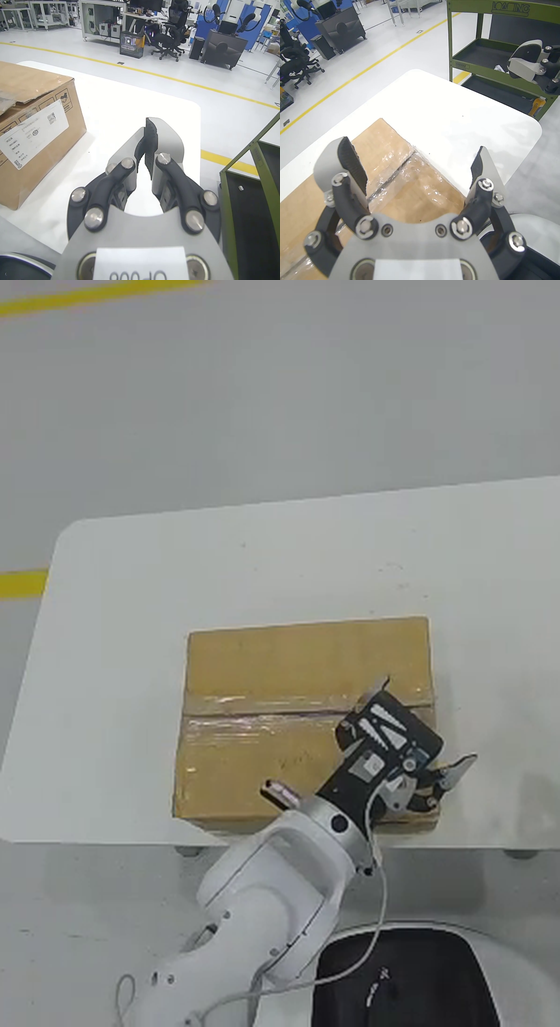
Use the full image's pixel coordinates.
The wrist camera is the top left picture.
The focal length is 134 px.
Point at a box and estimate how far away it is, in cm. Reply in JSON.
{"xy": [16, 130], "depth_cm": 20.4}
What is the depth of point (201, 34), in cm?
385.1
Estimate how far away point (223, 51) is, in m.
2.973
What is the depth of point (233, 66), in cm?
313.0
